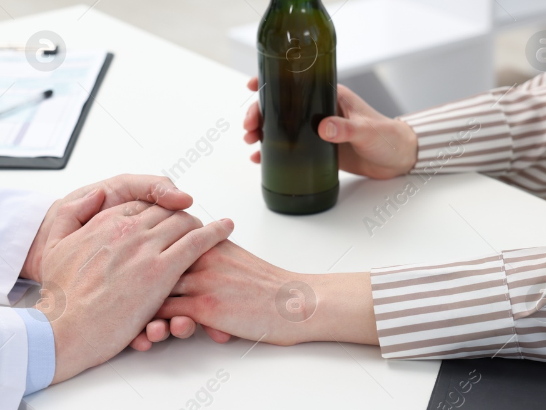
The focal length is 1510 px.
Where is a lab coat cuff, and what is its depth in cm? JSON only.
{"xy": [22, 245], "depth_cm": 115.6}
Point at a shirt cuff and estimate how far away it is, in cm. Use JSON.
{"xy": [444, 310], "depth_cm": 104.7}
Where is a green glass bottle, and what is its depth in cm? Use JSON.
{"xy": [298, 73], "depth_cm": 115.6}
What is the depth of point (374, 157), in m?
1.24
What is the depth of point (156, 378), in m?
1.03
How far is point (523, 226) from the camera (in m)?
1.16
